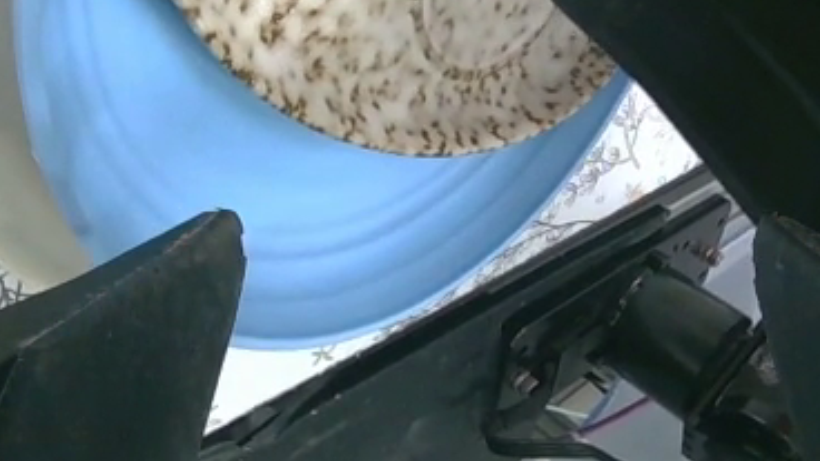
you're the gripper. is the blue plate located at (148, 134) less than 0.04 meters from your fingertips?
No.
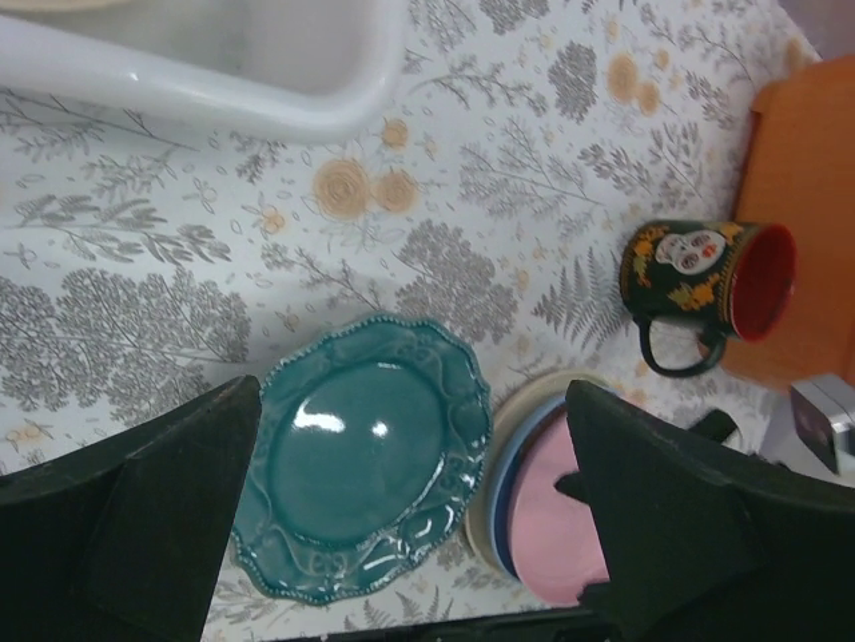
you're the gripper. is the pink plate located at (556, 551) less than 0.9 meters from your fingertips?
Yes.
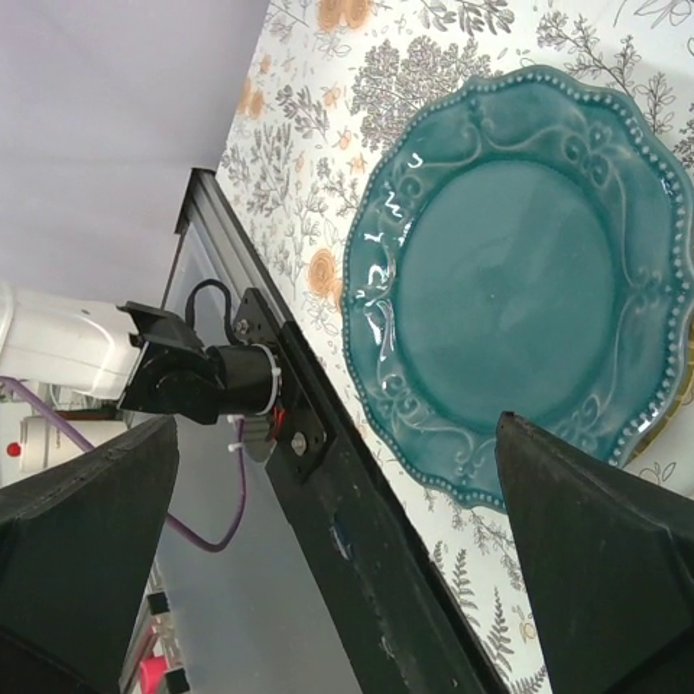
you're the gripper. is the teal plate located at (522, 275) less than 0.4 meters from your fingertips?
Yes.
